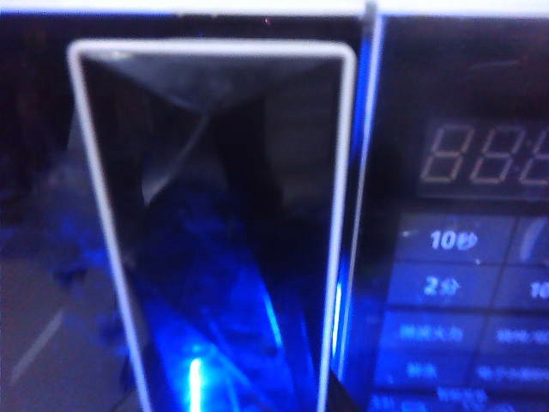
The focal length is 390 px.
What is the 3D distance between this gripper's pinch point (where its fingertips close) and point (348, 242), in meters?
0.038

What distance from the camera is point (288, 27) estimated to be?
7.3cm

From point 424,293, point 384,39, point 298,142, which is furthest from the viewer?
point 424,293

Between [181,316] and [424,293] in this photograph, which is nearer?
[181,316]

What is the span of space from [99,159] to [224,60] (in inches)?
0.86

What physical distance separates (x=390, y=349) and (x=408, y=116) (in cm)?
6.8

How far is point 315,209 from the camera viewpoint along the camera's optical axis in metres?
0.059

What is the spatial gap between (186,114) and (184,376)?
5.1cm

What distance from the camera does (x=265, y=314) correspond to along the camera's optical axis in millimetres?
69

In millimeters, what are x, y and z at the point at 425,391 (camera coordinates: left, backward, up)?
(-44, -119, -57)

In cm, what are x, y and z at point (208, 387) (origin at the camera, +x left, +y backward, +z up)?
(1.4, -7.7, -3.6)

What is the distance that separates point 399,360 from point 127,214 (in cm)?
9.2

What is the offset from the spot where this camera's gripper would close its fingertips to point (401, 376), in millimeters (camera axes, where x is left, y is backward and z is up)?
(-45, -21, -14)

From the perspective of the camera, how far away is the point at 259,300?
6.7 cm

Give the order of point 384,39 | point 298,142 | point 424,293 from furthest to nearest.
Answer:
1. point 424,293
2. point 384,39
3. point 298,142

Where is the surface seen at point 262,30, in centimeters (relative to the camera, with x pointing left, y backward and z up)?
(0.3, -7.3, 3.3)

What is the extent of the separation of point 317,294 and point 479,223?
5.0cm

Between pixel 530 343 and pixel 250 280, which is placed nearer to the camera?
pixel 250 280

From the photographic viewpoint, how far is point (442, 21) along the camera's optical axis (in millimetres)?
74

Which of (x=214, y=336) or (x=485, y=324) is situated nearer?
(x=214, y=336)

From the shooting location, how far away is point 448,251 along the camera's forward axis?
0.319 ft

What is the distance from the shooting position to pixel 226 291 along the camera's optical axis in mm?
66

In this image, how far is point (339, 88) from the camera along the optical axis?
51 millimetres

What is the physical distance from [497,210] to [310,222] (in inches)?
2.18

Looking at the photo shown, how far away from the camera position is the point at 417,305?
0.346 ft
